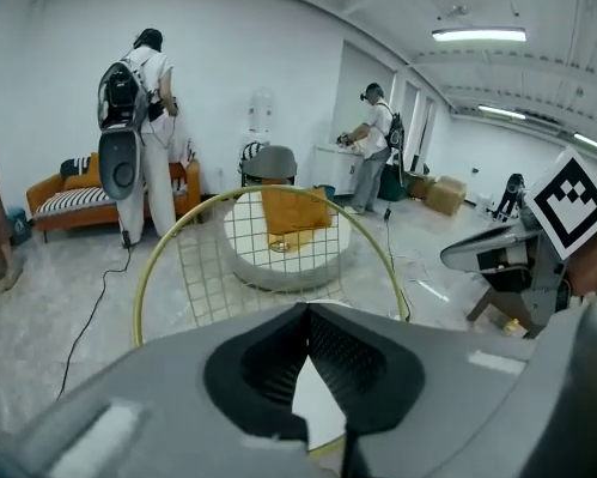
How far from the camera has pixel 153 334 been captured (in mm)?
711

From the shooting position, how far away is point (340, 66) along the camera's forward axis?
191.2cm

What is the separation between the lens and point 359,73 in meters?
2.096

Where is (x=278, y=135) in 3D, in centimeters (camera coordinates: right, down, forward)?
(-27.4, -132.2, 209.3)

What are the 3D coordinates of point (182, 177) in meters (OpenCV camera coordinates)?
(-1.154, -0.575, 1.550)

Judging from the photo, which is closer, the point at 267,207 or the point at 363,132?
the point at 267,207

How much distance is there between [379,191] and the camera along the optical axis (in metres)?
3.100

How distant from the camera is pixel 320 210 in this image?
4.508ft

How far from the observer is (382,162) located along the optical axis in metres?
1.957

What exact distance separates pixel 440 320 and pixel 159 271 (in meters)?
1.901

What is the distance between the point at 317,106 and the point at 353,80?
33.96 inches

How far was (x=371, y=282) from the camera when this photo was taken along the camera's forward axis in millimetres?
1279

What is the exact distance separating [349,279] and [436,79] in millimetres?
4976

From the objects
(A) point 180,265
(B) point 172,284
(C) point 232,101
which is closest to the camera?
(B) point 172,284

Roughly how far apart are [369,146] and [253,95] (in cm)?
146.1

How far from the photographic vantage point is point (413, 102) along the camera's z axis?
3.033 m

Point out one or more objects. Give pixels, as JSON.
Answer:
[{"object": "cushion", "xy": [320, 404]}]

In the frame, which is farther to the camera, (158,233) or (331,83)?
(331,83)
